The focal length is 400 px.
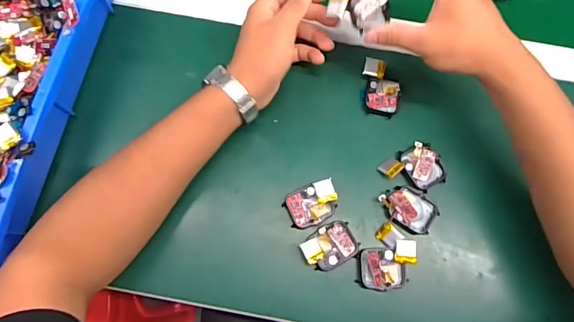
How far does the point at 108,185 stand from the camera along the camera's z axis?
340 mm

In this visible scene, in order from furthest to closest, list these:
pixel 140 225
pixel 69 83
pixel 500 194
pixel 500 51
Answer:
pixel 500 194 → pixel 69 83 → pixel 140 225 → pixel 500 51

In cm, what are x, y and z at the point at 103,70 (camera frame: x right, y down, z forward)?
(-20.2, -10.0, 44.1)

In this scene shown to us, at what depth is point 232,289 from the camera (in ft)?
1.321

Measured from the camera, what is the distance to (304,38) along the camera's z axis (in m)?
0.420

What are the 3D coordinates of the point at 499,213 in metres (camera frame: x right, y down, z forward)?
(0.229, 0.056, 0.434)

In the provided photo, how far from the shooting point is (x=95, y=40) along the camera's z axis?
1.400ft

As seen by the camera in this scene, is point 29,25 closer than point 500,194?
Yes

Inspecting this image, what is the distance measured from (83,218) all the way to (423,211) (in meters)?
0.312

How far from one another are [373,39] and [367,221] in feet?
0.574

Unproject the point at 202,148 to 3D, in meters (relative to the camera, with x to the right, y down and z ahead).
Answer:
(-0.076, -0.011, 0.360)

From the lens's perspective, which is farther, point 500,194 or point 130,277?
point 500,194

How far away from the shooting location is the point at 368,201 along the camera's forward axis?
0.410 meters

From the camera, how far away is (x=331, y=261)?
381 mm

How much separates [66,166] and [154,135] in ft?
0.448

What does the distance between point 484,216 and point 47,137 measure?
45.3 cm

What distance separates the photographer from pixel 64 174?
1.365 feet

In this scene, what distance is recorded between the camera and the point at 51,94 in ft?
1.187

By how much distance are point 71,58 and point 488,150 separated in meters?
0.437

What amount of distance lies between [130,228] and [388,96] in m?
0.283

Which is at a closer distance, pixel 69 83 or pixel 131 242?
pixel 131 242

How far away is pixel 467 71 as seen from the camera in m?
0.336

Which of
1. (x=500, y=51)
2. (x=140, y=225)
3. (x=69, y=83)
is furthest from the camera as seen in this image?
(x=69, y=83)
